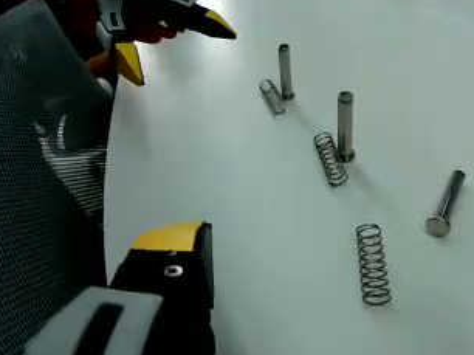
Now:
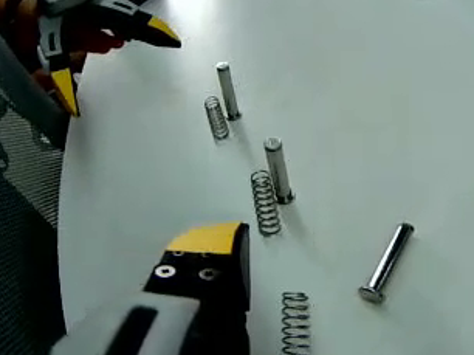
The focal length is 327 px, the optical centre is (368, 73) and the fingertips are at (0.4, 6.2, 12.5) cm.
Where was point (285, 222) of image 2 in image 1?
[350, 174]
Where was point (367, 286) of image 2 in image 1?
[435, 216]
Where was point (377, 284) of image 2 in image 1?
[441, 214]
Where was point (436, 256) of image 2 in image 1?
out of view
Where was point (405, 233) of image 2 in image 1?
[459, 178]
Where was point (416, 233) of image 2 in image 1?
[467, 182]
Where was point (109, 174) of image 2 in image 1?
[161, 144]
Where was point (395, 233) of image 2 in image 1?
[452, 177]
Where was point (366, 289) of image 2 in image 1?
[434, 218]
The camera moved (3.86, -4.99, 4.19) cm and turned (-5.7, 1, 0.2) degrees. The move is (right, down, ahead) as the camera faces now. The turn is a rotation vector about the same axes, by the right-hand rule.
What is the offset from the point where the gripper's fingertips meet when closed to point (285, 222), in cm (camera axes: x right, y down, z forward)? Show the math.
Same point in image 1: (350, 174)
Lens distortion: too large to triangulate
Depth by eye ≈ 20.5 cm
Right of the camera ≈ -5.7 cm
Down from the camera ≈ 10.3 cm
Offset = (right, down, depth) - fingertips = (-5.7, 10.3, 20.5) - (0.4, 6.2, 12.5) = (-6.1, 4.1, 8.0) cm
Between the fingers? no
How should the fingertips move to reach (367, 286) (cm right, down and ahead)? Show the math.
Same point in image 1: (435, 216)
Lens distortion: too large to triangulate
Depth by eye ≈ 16.0 cm
Right of the camera ≈ 0.0 cm
Down from the camera ≈ 12.2 cm
Offset = (right, down, depth) - fingertips = (0.0, 12.2, 16.0) - (0.4, 6.2, 12.5) = (-0.4, 6.0, 3.5) cm
Between the fingers? no
